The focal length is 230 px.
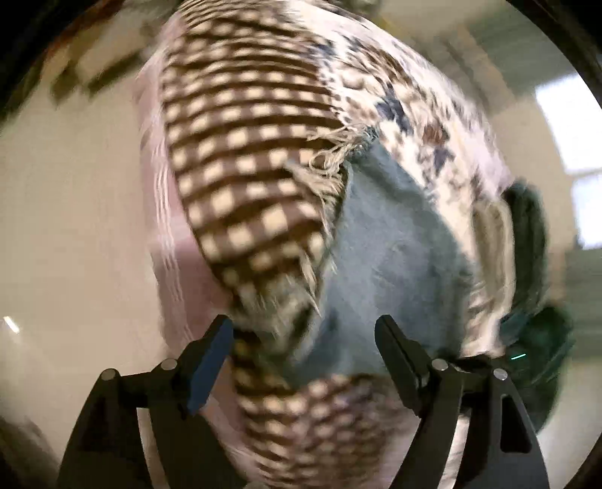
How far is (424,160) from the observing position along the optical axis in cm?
37.2

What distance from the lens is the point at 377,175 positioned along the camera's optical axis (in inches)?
10.48

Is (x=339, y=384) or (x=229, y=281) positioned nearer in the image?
(x=229, y=281)

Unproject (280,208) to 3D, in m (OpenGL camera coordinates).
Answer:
(-0.021, 0.043, -0.211)

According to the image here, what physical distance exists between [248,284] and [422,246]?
0.808 ft

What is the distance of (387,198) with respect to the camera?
0.274m

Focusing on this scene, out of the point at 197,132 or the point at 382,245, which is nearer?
the point at 197,132

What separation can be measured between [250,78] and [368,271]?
26.9 cm

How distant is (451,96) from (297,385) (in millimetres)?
1119

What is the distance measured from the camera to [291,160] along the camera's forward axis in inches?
8.71

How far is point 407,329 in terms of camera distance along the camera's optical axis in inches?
11.65

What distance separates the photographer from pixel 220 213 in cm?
18.6

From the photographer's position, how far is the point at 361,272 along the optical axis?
0.247 metres

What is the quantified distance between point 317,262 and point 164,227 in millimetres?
145

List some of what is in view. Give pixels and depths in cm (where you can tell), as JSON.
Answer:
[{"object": "pale floor", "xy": [68, 226]}, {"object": "jeans", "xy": [391, 248], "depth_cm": 26.8}, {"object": "dark green cloth", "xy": [534, 241]}]

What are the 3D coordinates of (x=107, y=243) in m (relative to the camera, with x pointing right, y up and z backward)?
(-0.158, 0.009, -0.137)

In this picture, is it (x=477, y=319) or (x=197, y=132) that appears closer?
(x=197, y=132)

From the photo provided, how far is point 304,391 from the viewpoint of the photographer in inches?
8.43
